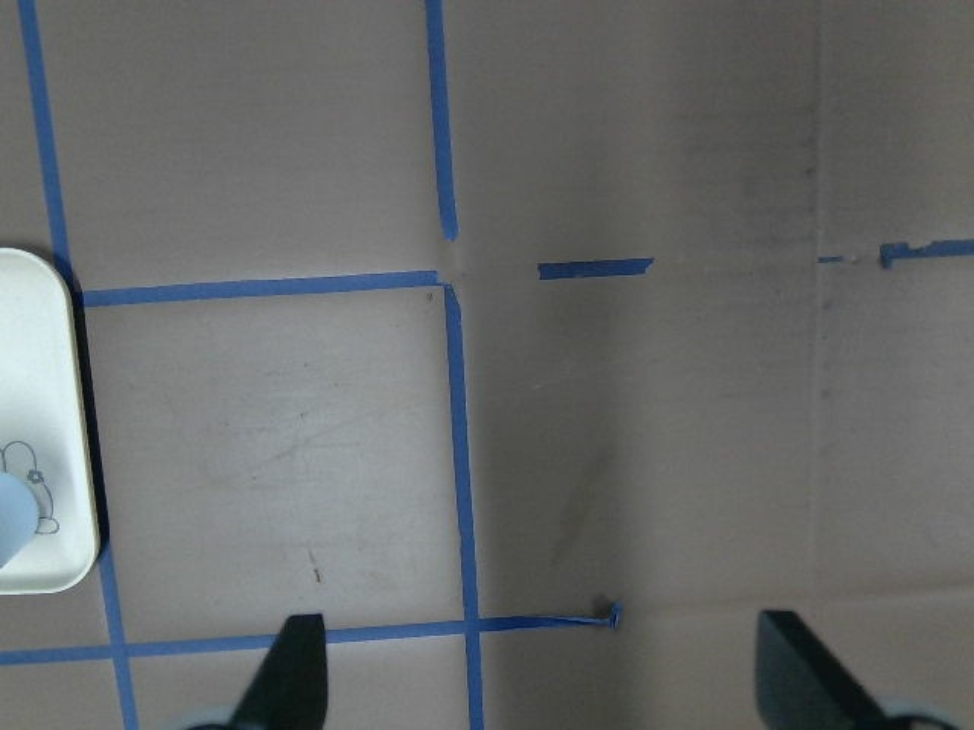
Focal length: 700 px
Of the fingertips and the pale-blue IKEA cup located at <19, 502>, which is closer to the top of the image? the pale-blue IKEA cup located at <19, 502>
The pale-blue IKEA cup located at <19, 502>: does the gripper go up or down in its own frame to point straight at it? down
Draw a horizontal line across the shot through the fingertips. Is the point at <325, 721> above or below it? below
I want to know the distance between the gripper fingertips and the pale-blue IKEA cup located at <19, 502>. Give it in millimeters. roughly 424 mm
